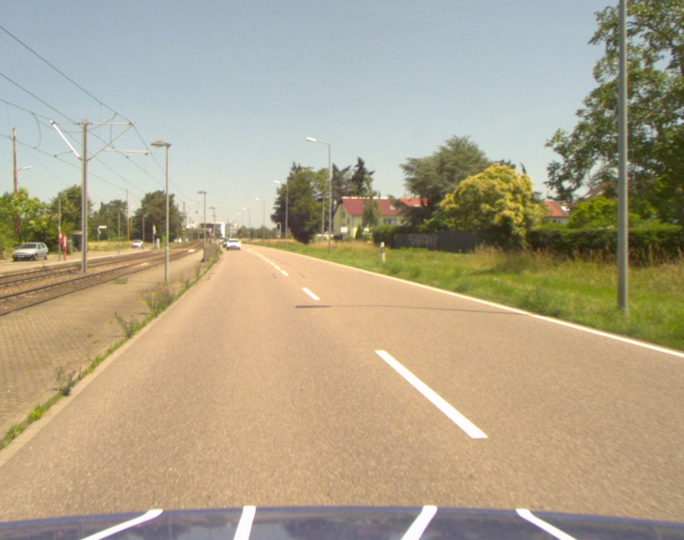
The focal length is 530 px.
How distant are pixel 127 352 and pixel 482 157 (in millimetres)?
55581

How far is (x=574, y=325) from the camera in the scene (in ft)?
32.9

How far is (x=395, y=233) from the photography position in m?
65.2

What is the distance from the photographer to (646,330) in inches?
349

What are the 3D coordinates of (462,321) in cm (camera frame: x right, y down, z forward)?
(209, 92, 1044)

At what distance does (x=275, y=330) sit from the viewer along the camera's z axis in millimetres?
9293

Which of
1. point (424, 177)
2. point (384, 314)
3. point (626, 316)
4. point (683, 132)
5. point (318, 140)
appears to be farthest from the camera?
point (424, 177)

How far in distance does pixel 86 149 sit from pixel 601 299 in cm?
2156

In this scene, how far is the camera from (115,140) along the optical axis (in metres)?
23.7

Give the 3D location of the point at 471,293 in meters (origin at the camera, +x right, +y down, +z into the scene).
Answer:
(3.10, 0.57, 14.36)

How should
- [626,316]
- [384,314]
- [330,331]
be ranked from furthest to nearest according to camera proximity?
1. [384,314]
2. [626,316]
3. [330,331]

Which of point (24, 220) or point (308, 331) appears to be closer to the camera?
point (308, 331)

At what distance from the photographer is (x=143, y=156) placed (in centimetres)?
2432

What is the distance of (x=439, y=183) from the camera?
54.2m

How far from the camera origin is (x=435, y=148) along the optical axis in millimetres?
61798

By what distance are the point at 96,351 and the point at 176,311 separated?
180 inches

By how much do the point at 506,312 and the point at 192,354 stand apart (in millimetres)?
6885

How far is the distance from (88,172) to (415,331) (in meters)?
20.2

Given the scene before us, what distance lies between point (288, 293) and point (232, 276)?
24.9 feet

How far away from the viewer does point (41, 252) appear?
37.7m

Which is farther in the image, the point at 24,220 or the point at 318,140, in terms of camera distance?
the point at 24,220

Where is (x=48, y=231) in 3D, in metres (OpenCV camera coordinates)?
(-29.64, -3.86, 49.22)

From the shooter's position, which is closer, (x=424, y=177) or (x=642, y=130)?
(x=642, y=130)
